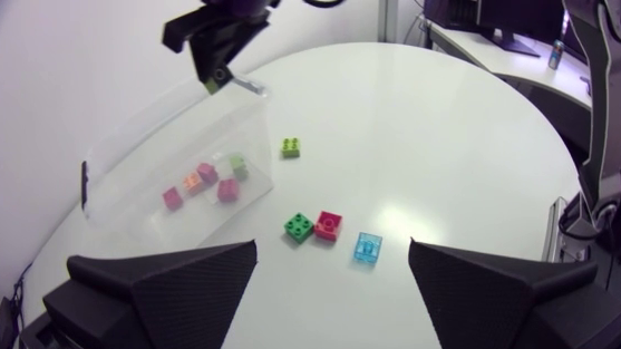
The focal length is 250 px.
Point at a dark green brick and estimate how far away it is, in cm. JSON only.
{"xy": [300, 226], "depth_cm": 34.9}
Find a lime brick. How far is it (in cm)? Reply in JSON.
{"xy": [291, 145], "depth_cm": 45.4}
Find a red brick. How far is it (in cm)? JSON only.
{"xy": [328, 226], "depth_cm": 34.5}
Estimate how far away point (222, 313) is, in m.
0.07
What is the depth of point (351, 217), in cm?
37.7
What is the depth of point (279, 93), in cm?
62.4
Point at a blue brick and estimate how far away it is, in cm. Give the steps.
Position in the image: (368, 250)
Edges: (364, 262), (370, 235)
Span in the image = sqrt((370 - 364)**2 + (262 - 235)**2) = 28 px
Real span ~ 3.8 cm
Depth = focal length * real span / span in the image = 250 * 3.8 / 28 = 33.9 cm
